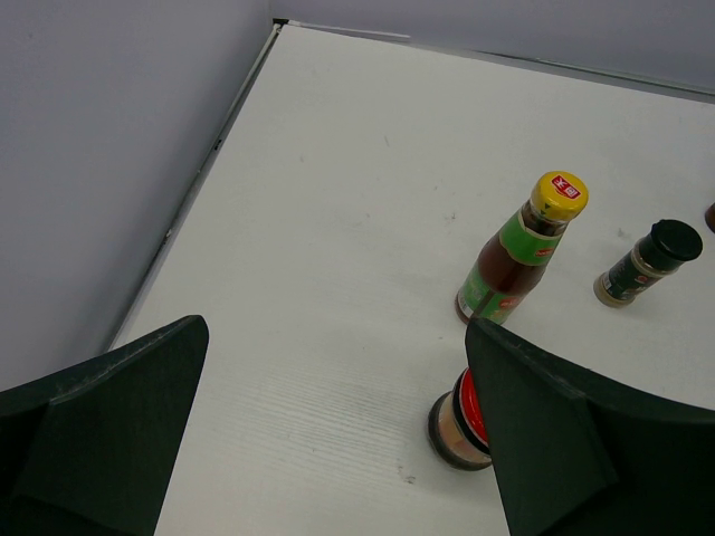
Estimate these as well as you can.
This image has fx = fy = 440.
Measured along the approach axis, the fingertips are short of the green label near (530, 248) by 122 millimeters.
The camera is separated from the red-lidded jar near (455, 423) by 284 millimeters.
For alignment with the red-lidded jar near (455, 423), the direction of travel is right.
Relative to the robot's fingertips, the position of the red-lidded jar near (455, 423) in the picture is lower.
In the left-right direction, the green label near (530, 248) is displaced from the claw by 126 millimeters right.
